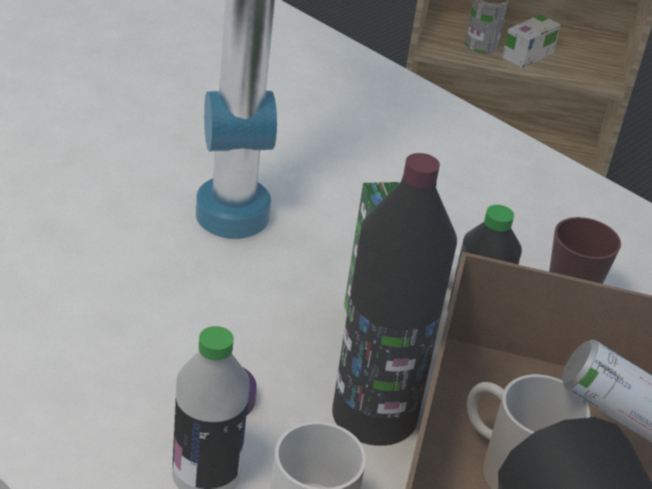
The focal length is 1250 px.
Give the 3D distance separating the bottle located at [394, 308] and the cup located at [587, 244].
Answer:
Somewhere around 0.38 m.
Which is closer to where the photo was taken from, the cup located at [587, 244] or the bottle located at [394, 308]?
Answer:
Looks like the bottle.
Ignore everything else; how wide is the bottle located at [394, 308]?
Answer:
Maybe 0.09 m.
